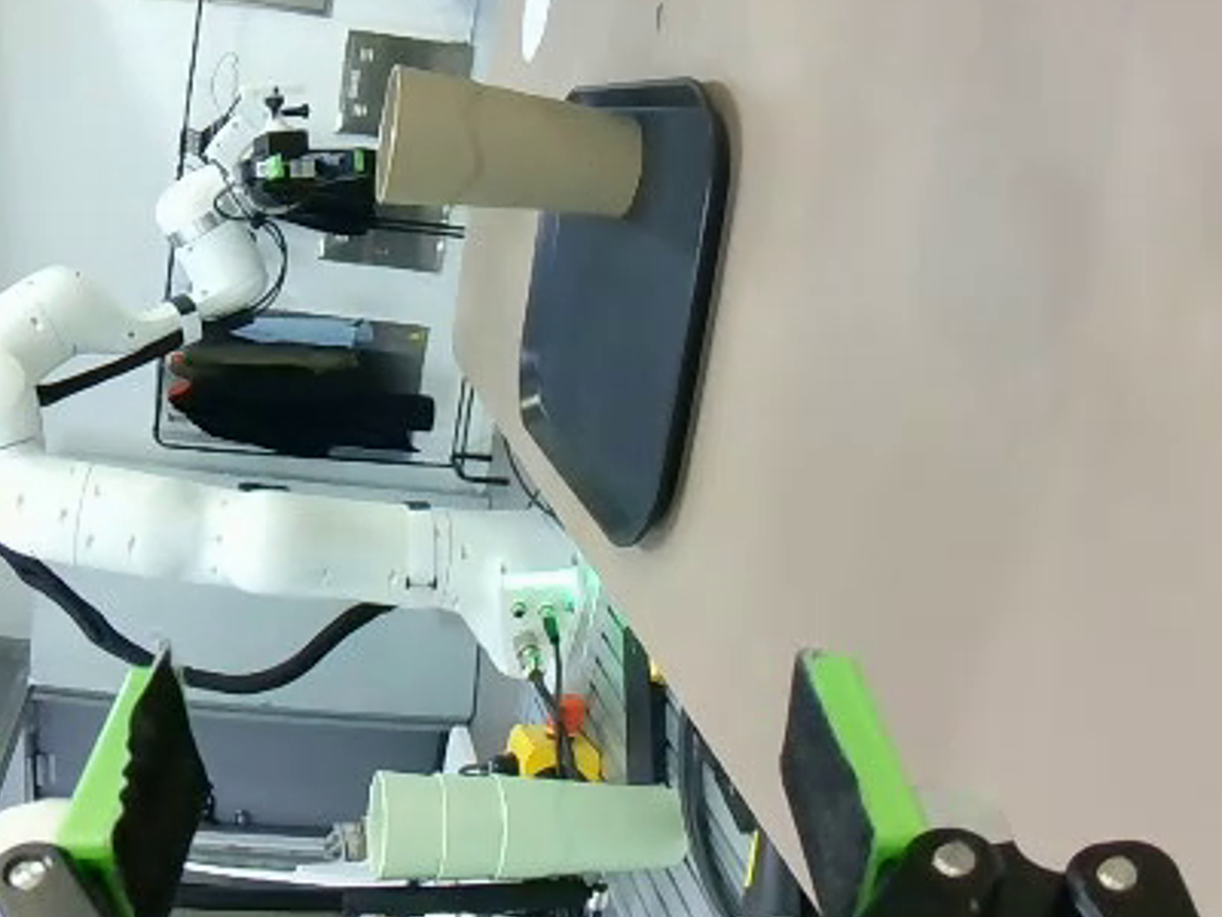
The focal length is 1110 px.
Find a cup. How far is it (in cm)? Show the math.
Pixel: (471, 145)
Edge pixels: (384, 134), (640, 158)
Apparent span = sqrt((640 - 384)^2 + (158 - 134)^2) = 257 px
True span ≈ 15.9 cm
Depth = focal length * true span / apparent span = 1110 * 15.9 / 257 = 68.7 cm
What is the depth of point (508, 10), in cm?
115.0
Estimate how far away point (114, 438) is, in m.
4.521
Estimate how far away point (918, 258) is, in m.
0.375
